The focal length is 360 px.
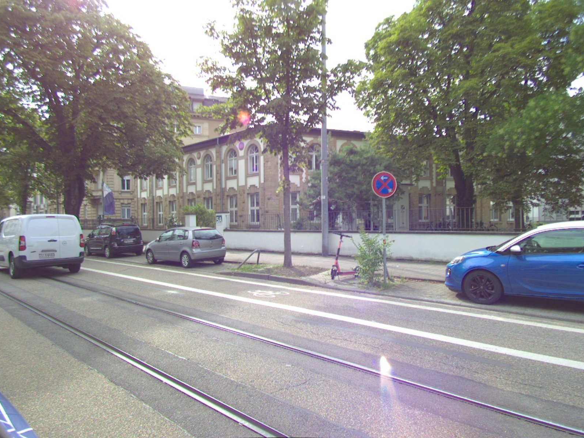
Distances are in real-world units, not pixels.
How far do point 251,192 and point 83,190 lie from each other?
11.1 metres

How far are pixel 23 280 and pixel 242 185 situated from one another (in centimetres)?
1861

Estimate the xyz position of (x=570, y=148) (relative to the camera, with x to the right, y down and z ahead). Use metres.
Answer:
(10.95, -2.68, 14.57)

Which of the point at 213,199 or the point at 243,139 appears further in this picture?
the point at 213,199

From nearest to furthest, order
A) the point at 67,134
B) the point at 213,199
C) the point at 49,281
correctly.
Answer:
the point at 49,281, the point at 67,134, the point at 213,199

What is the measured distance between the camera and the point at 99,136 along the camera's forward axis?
19666mm

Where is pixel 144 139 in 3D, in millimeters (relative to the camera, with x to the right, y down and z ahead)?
(-9290, -4889, 22747)

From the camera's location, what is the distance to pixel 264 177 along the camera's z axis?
1012 inches

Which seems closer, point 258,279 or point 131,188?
point 258,279

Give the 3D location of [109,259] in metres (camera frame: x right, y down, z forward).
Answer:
(-8.73, 1.89, 17.23)

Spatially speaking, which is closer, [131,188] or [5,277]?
[5,277]

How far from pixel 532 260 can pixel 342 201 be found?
43.8 ft

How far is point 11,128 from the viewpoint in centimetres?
2343

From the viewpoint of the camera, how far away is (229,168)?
2874cm

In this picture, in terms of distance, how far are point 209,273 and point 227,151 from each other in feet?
59.8

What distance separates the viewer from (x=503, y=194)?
17636 mm

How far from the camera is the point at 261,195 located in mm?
25982

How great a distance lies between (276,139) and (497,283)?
6914mm

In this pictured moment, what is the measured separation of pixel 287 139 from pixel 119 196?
41.8 m

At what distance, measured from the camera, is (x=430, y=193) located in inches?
1196

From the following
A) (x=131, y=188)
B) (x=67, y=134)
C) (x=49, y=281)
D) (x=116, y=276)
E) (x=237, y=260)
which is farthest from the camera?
(x=131, y=188)

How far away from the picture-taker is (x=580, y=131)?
1388 centimetres

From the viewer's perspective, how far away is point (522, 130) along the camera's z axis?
15470 mm
